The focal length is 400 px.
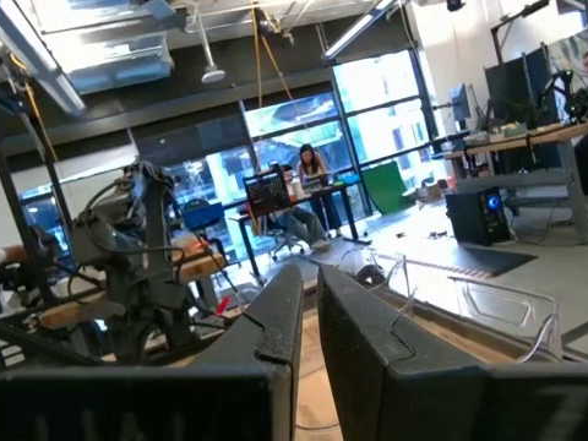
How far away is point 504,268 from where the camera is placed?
9.669 ft

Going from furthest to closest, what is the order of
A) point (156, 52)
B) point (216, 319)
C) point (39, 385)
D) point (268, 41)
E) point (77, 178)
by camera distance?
point (268, 41)
point (77, 178)
point (156, 52)
point (216, 319)
point (39, 385)

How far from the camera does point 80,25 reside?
314.4cm

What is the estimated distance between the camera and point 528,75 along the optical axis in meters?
3.425

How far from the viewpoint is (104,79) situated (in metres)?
3.686

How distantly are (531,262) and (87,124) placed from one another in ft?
13.618

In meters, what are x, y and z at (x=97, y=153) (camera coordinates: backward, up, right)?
(-4.086, 0.698, -2.055)

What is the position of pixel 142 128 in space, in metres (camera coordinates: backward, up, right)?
(-4.201, 0.987, -1.615)

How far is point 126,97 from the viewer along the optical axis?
4082 mm

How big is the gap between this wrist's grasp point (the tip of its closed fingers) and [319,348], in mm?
503

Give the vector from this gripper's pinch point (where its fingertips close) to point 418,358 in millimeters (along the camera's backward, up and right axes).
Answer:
(48, -2, 13)

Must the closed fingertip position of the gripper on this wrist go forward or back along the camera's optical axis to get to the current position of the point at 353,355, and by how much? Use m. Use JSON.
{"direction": "back", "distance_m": 0.037}

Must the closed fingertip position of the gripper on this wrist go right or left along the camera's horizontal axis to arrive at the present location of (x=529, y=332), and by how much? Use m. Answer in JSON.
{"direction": "right", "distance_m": 0.229}

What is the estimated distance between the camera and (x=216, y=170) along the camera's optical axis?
440.0 centimetres

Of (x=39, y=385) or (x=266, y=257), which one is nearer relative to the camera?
(x=39, y=385)

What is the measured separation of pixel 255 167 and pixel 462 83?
2.301 metres

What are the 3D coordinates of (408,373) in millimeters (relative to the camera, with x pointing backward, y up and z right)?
(-56, -21, 16)

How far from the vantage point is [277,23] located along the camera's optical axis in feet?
13.888

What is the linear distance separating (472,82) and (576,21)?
1053 mm

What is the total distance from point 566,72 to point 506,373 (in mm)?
3776

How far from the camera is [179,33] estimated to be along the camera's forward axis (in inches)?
156.34

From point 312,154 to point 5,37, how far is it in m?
2.939

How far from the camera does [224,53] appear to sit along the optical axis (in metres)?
4.371

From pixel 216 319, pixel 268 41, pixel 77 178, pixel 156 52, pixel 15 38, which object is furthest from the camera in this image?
pixel 268 41

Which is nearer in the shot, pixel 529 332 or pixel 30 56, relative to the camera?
pixel 529 332

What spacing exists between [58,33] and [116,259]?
3487mm

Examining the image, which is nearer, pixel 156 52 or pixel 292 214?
pixel 156 52
